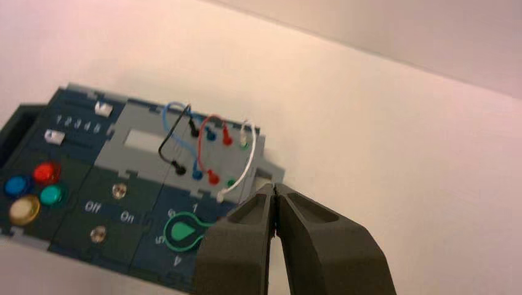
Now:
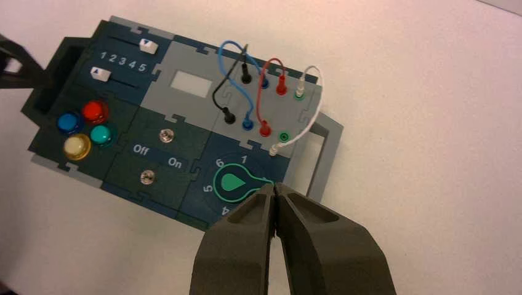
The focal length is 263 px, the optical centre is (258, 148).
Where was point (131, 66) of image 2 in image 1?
[86, 128]
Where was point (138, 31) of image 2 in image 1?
[94, 96]
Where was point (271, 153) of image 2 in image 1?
[218, 200]
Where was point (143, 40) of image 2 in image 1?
[98, 105]
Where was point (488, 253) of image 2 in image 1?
[429, 275]
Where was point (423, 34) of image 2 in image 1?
[349, 86]
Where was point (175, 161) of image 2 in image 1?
[128, 215]
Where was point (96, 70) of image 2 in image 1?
[50, 134]
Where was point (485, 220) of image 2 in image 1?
[422, 244]
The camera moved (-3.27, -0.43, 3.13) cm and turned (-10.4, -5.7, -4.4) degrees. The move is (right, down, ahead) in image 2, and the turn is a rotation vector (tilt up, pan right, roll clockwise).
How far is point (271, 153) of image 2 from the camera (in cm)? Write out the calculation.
Same point in image 1: (218, 200)
Lens distortion: small
Corrected for the turn = (218, 200) rotated by (10.4, 5.7, 4.4) degrees = (243, 149)
Shift in x = 243 - 271 = -28 px
Pixels from centre = 243 - 258 = -15 px
Depth = (focal length * move right - pixels from centre * move ahead) / shift = (263 * (-3.27) - (-15) * 3.13) / (-28) = (-860.01 - (-46.95)) / (-28) = -813.06 / (-28) = 29.0 cm
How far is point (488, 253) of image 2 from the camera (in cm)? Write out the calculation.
Same point in image 1: (429, 275)
Lens distortion: small
Corrected for the turn = (429, 275) rotated by (10.4, 5.7, 4.4) degrees = (445, 240)
Shift in x = 445 - 488 = -43 px
Pixels from centre = 445 - 258 = 187 px
Depth = (focal length * move right - pixels from centre * move ahead) / shift = (263 * (-3.27) - 187 * 3.13) / (-43) = (-860.01 - 585.31) / (-43) = -1445.32 / (-43) = 33.6 cm
